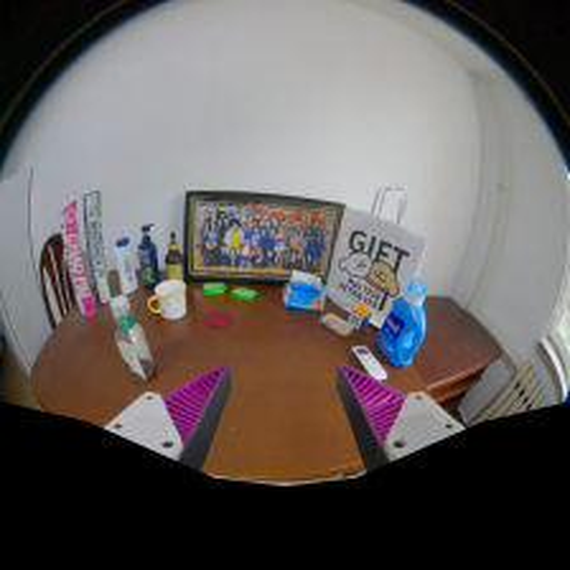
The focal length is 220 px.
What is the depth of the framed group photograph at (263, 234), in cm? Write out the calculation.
True span: about 32.6 cm
Opposite edges: (260, 280), (266, 194)
Apparent span = sqrt((266 - 260)^2 + (280 - 194)^2) = 86 px
Distance = focal length * true span / apparent span = 220 * 32.6 / 86 = 83.4 cm
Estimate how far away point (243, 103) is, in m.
0.603
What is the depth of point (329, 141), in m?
0.727
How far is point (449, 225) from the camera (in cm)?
98.0
